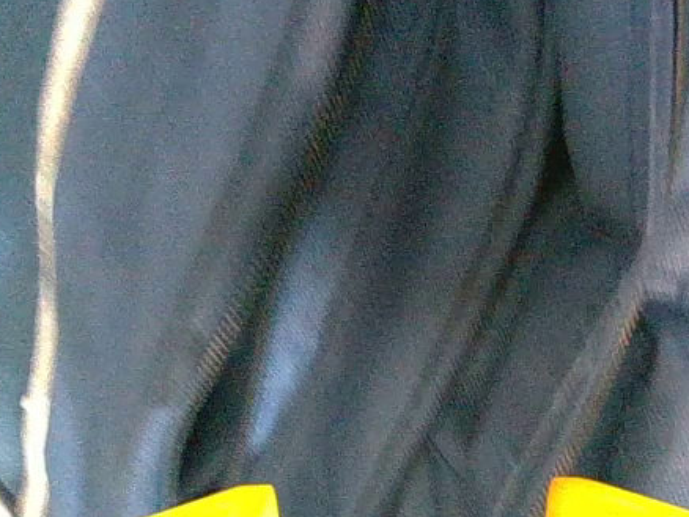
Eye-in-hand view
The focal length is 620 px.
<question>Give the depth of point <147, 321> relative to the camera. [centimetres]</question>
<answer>14.4 centimetres.</answer>
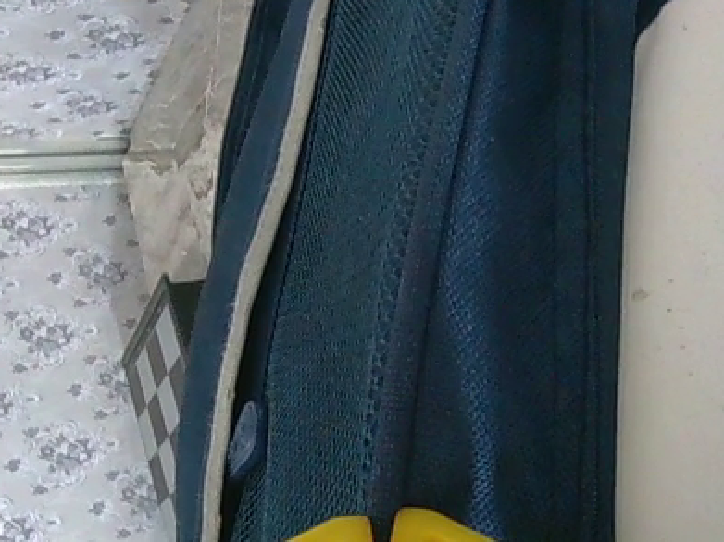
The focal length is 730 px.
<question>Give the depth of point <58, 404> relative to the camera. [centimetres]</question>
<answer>69.5 centimetres.</answer>
